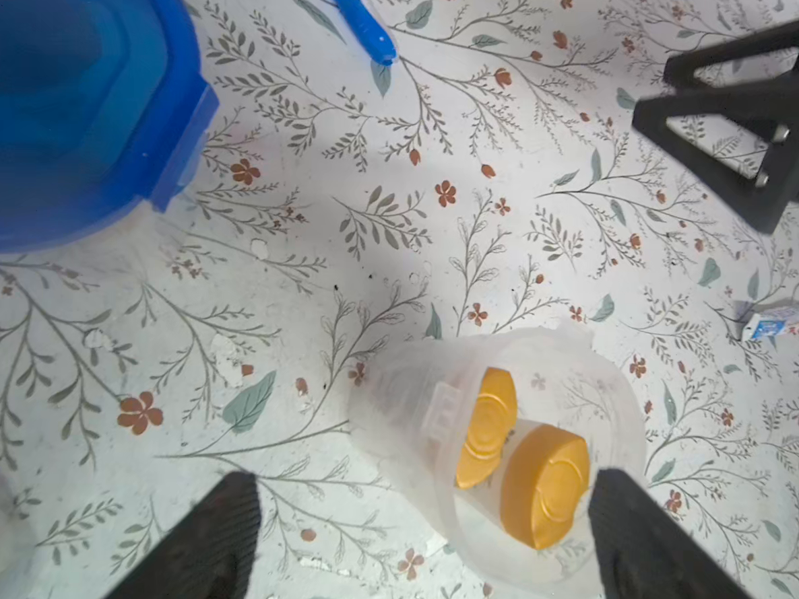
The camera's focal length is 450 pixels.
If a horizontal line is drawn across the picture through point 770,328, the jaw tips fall below it.
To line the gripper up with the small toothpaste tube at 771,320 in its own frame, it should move 28.6 cm right and 14.3 cm down.
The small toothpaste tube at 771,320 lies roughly 40.6 cm from the fingertips.
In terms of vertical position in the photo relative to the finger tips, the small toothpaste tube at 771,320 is further up.
